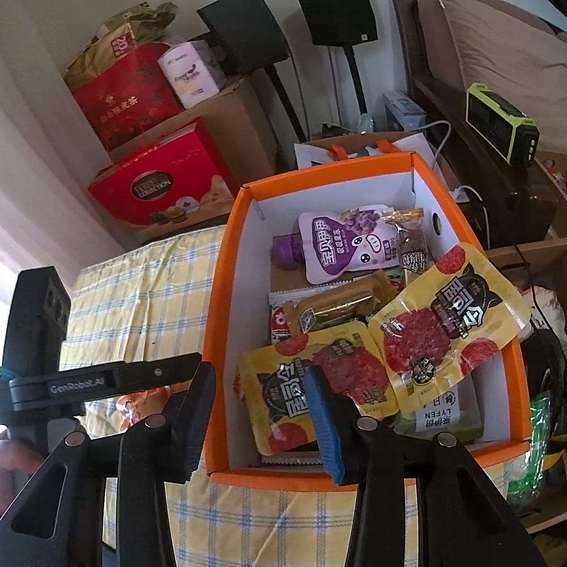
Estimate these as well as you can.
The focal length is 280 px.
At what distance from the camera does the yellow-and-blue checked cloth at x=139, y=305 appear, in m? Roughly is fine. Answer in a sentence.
In this image, the depth of the yellow-and-blue checked cloth at x=139, y=305 is roughly 0.33 m.
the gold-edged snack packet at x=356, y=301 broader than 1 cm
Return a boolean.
true
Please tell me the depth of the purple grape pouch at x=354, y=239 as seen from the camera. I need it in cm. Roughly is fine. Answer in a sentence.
In camera coordinates, the purple grape pouch at x=354, y=239 has a depth of 24 cm.
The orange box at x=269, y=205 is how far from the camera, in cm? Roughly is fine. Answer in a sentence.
In camera coordinates, the orange box at x=269, y=205 has a depth of 26 cm.
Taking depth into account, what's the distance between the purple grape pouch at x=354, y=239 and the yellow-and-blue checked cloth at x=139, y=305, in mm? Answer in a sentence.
The distance from the purple grape pouch at x=354, y=239 to the yellow-and-blue checked cloth at x=139, y=305 is 262 mm.
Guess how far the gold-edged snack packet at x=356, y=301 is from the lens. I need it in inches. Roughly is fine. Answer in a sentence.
The z-distance from the camera to the gold-edged snack packet at x=356, y=301 is 8 in.
